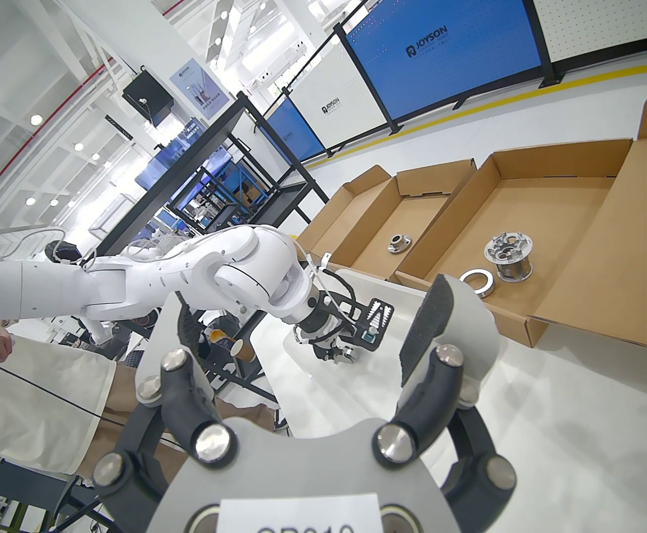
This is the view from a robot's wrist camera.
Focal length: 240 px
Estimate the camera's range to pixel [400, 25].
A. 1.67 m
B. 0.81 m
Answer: A
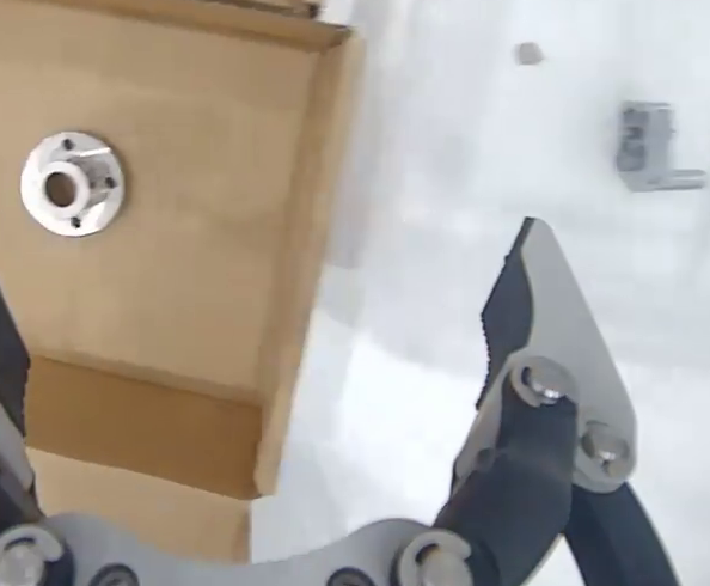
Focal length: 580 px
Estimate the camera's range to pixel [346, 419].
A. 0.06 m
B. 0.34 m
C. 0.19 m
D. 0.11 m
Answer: B
